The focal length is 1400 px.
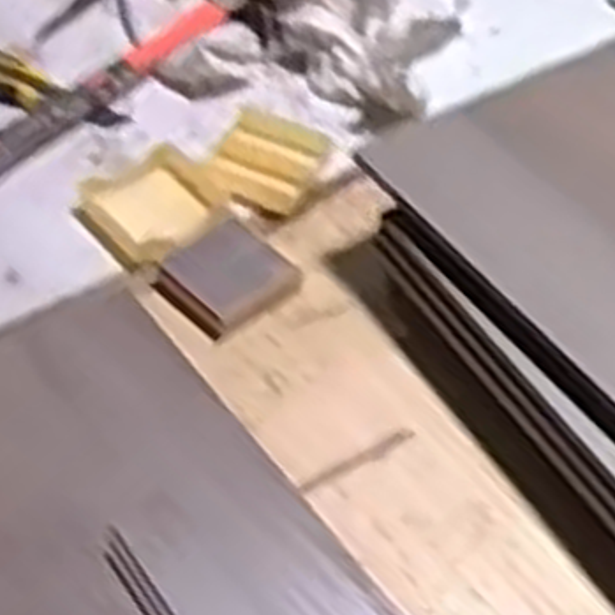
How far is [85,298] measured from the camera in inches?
32.76

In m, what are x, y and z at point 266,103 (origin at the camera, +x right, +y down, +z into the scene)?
(-0.028, -0.137, 0.959)

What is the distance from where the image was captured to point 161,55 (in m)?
0.986

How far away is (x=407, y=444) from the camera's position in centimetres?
78.7

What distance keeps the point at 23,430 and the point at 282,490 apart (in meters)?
0.142

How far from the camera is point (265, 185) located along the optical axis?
912 millimetres

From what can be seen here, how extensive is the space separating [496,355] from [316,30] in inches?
12.16

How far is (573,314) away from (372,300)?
0.127 meters

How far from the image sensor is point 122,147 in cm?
92.0

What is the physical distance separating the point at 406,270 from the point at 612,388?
0.138 metres

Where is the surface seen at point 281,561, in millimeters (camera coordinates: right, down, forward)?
(-13, 130, 713)

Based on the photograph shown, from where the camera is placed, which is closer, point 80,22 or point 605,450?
point 605,450

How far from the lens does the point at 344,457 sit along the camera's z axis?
2.547 feet

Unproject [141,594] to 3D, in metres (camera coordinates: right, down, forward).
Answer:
(-0.083, 0.144, 0.693)

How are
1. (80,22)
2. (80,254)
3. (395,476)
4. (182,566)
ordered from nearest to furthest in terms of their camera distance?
(182,566)
(395,476)
(80,254)
(80,22)

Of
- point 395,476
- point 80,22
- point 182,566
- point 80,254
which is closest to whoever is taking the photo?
point 182,566

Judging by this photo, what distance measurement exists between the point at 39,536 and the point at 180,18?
44.3 centimetres

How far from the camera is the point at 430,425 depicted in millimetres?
801

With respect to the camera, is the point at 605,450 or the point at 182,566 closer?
the point at 182,566

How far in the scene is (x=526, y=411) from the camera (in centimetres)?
79.4

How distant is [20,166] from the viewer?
900 millimetres

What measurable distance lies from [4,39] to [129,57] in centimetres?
9.0

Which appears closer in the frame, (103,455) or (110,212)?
(103,455)
